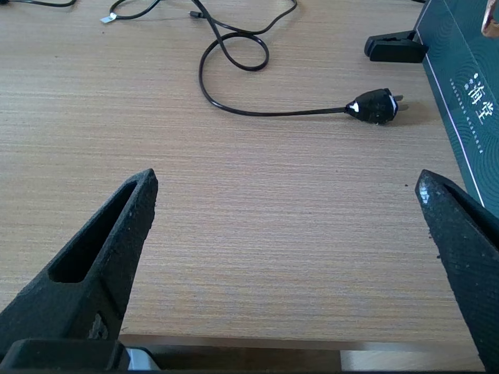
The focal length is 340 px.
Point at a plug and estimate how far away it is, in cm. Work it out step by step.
Location: (375, 107)
Edges: (367, 92), (383, 123)
Span in pixels = √((383 − 367)² + (123 − 92)²) = 35 px
Physical span ≈ 3.6 cm
Depth = focal length × physical span / span in pixels = 340 × 3.6 / 35 = 35.0 cm
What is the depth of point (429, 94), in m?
0.387
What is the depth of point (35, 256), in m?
0.265
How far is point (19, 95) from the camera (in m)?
0.348
